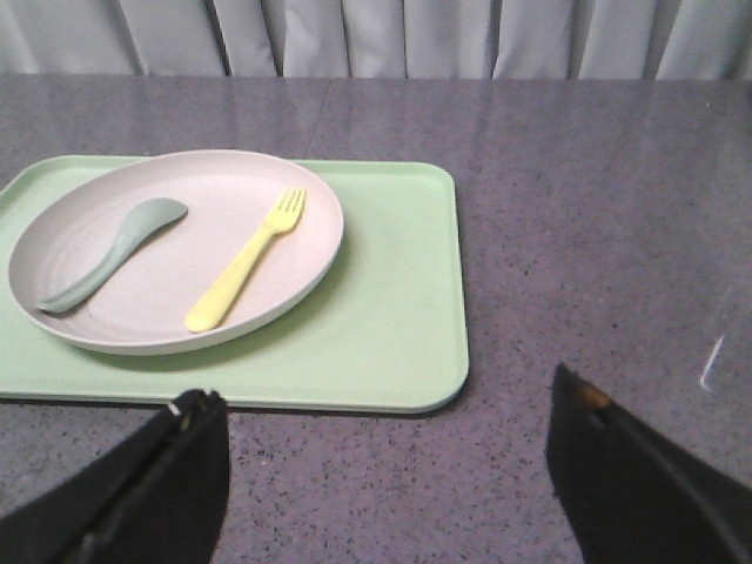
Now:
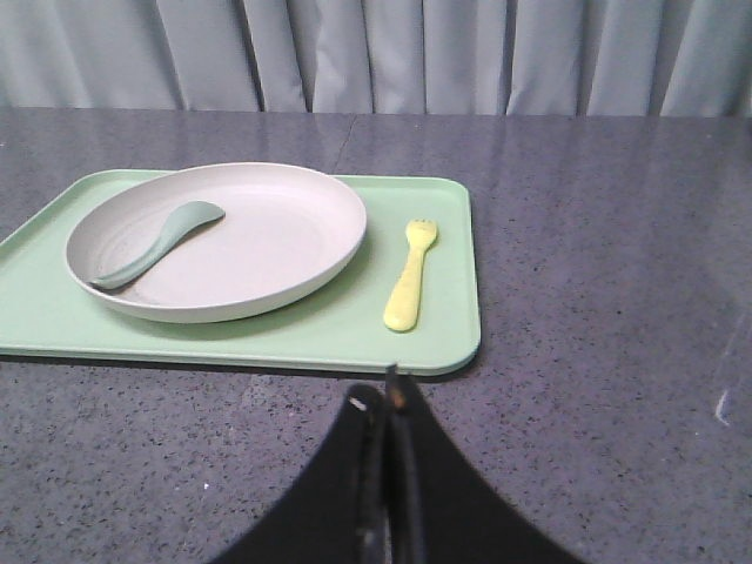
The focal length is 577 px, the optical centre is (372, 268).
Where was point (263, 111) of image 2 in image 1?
[229, 75]
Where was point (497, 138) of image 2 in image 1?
[483, 108]
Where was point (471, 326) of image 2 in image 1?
[459, 349]
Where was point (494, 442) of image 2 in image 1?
[484, 492]
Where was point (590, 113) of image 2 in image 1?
[582, 76]
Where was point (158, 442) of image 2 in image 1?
hidden
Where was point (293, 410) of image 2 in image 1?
[265, 458]
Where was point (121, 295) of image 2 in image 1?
[73, 318]
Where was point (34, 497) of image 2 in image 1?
out of view
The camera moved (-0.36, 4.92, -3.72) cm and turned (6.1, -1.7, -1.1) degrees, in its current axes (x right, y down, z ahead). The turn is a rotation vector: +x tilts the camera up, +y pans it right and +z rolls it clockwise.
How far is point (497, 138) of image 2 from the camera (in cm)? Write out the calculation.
Same point in image 1: (483, 108)
Lens distortion: small
With the camera's turn undone = (483, 108) rotated by (-6.1, 1.7, 1.1) degrees = (501, 174)
Parallax in y = 174 - 138 = 36 px
Pixels from centre = 174 - 268 = -94 px
Depth = (focal length * move down - pixels from centre * move ahead) / parallax = (577 * 4.92 - (-94) * (-3.72)) / 36 = (2838.84 - 349.68) / 36 = 2489.16 / 36 = 69.1 cm
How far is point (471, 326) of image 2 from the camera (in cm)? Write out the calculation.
Same point in image 1: (459, 349)
Lens distortion: small
With the camera's turn undone = (459, 349) rotated by (-6.1, 1.7, 1.1) degrees = (476, 415)
Parallax in y = 415 - 326 = 89 px
Pixels from centre = 415 - 268 = 147 px
Depth = (focal length * move down - pixels from centre * move ahead) / parallax = (577 * 4.92 - 147 * (-3.72)) / 89 = (2838.84 - (-546.84)) / 89 = 3385.68 / 89 = 38.0 cm
